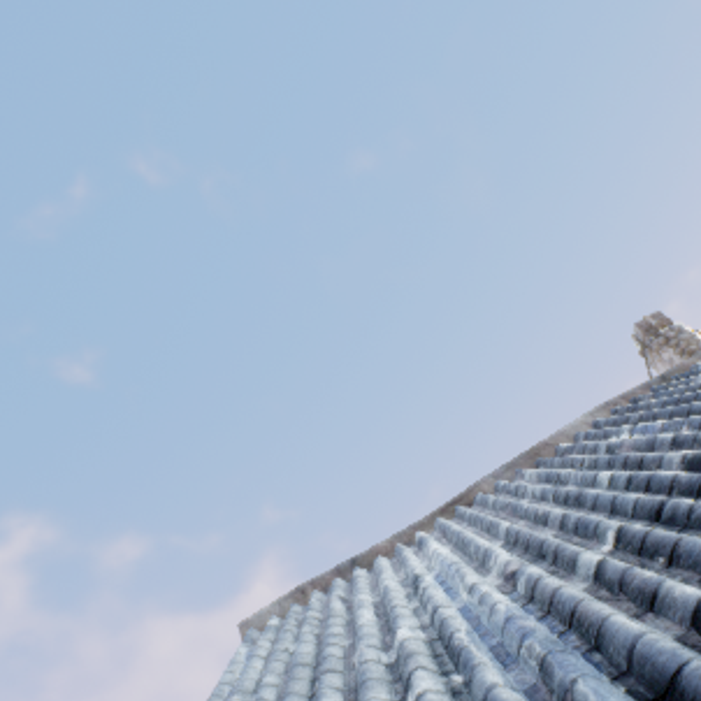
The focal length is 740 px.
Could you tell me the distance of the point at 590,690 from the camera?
5.09 feet

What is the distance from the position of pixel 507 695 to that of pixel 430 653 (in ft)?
2.92

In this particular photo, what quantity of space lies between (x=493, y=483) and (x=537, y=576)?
3.15 meters

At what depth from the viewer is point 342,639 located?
142 inches

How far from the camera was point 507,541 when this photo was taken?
375 centimetres

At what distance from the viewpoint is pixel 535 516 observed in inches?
151

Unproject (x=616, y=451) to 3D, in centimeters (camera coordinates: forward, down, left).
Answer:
(441, 64, -165)

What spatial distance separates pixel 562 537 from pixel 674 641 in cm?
162

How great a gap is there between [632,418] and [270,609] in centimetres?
308

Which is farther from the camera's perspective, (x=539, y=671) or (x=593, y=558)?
(x=593, y=558)

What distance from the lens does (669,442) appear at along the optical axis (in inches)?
145

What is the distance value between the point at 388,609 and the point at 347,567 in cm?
210

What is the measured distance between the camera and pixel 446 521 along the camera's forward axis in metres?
5.40

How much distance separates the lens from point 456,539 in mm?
4529

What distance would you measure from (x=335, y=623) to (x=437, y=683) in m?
1.82

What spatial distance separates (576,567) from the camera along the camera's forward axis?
260 cm

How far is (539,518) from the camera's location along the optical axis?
3733 millimetres

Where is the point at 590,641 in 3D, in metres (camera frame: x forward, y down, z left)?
(1.94, 0.83, -0.68)

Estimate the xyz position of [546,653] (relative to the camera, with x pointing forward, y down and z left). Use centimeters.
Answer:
(190, 84, -54)
